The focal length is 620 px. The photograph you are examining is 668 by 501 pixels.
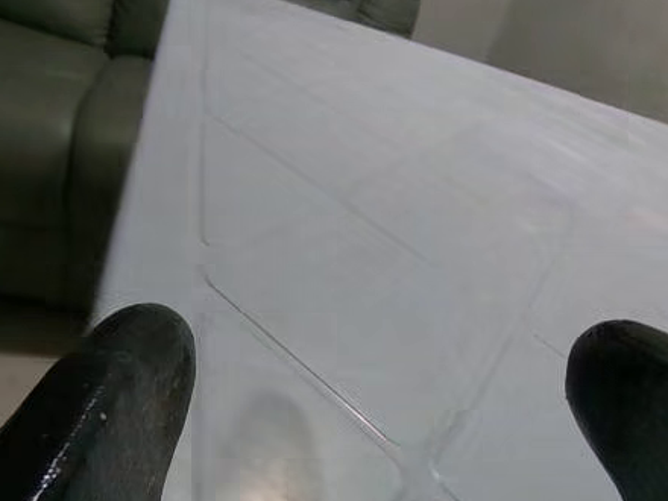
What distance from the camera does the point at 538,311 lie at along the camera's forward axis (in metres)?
0.293

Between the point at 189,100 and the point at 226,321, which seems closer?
the point at 226,321

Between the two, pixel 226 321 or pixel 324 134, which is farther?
pixel 324 134

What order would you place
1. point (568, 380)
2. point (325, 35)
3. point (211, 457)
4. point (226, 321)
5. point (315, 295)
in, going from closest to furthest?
point (568, 380), point (211, 457), point (226, 321), point (315, 295), point (325, 35)

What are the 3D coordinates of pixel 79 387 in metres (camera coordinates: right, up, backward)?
(-0.029, -0.016, -0.069)

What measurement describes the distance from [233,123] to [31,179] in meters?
0.643

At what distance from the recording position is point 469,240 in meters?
0.336

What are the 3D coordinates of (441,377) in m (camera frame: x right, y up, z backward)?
(0.040, -0.047, -0.225)

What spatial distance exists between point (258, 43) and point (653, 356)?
1.641 feet

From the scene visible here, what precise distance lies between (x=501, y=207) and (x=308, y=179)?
13.8 cm

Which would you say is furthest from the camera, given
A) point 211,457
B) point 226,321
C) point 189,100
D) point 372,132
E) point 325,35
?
point 325,35

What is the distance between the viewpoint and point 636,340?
8.7cm

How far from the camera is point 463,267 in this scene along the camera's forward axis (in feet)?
1.003

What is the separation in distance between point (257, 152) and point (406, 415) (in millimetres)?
188

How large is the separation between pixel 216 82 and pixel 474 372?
275 mm

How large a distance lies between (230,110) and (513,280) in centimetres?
19.7

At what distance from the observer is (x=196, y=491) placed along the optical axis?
15.3 centimetres

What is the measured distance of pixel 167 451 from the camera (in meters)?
0.089

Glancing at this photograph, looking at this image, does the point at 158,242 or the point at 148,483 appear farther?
the point at 158,242

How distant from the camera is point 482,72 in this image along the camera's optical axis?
0.763m

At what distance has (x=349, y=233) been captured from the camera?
0.297 m

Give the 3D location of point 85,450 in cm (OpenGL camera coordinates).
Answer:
(-2.5, -2.0, -6.2)

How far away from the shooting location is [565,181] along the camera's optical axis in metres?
0.496
